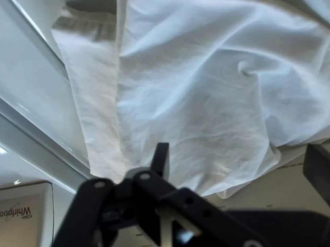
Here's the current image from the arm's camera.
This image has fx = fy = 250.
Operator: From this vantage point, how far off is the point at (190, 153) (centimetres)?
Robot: about 27 cm
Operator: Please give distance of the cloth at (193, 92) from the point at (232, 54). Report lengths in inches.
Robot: about 2 in
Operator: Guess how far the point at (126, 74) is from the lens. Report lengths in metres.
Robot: about 0.20 m
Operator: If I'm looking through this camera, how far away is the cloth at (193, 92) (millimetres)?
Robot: about 237 mm
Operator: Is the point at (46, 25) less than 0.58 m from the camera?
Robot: yes
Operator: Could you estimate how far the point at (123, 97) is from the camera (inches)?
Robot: about 8 in
